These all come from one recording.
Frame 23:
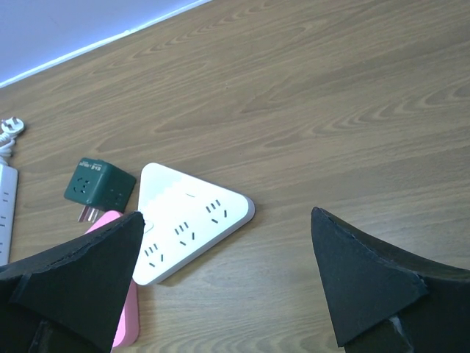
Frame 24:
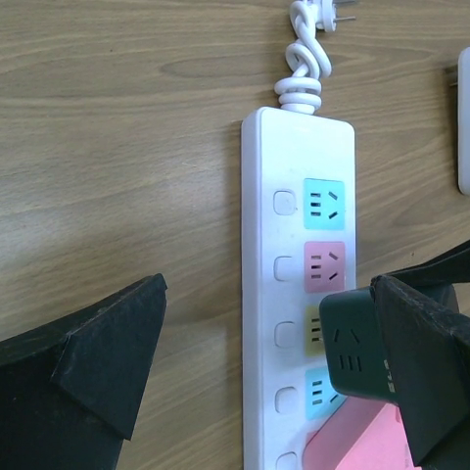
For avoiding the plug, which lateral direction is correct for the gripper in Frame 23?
right
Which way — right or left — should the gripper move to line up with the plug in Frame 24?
right
